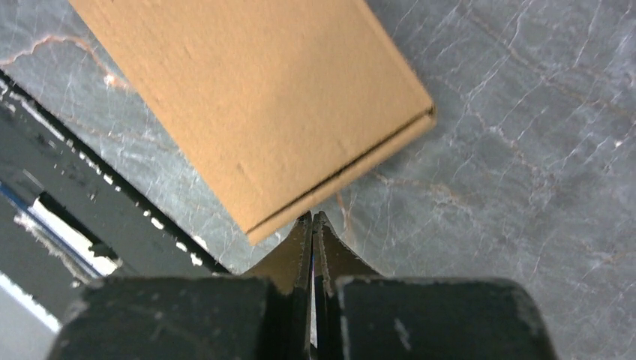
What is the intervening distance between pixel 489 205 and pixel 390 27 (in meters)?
0.104

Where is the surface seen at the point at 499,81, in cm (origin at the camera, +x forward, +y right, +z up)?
(15.5, 8.8, 4.8)

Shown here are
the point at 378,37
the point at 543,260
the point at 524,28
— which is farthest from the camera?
the point at 543,260

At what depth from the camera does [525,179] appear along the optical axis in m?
0.162

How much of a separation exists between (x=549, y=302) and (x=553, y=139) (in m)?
0.088

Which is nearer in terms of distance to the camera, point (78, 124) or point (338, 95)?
point (338, 95)

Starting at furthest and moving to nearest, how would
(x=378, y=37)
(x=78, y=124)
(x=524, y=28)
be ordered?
1. (x=78, y=124)
2. (x=524, y=28)
3. (x=378, y=37)

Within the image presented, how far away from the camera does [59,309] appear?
0.741 feet

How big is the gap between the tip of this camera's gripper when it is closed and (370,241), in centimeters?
4.9

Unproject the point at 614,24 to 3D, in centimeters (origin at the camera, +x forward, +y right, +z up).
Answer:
(14.3, 13.2, 6.9)

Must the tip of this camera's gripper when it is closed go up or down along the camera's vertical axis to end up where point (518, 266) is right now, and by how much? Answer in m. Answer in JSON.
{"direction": "down", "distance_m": 0.029}

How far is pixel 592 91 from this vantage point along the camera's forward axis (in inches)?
5.88

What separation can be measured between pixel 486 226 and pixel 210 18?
0.534 feet

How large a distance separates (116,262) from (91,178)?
0.188 ft

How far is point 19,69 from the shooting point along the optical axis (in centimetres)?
19.5

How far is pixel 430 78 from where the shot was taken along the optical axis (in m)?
0.159

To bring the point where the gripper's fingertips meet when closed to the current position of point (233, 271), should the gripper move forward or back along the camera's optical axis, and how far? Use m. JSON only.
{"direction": "forward", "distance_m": 0.051}

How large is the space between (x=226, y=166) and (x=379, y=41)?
0.076m

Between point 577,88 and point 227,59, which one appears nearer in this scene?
point 227,59

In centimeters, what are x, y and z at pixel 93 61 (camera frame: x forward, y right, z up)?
(18.6, -12.9, 7.0)

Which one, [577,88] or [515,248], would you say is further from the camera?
[515,248]

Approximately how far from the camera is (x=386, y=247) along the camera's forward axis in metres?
0.181

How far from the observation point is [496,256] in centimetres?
17.3

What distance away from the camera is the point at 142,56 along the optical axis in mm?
127

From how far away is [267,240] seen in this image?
0.632 feet

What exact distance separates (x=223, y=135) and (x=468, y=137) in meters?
0.118

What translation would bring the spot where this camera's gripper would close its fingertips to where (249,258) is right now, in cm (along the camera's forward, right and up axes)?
(4.7, -3.9, -3.0)
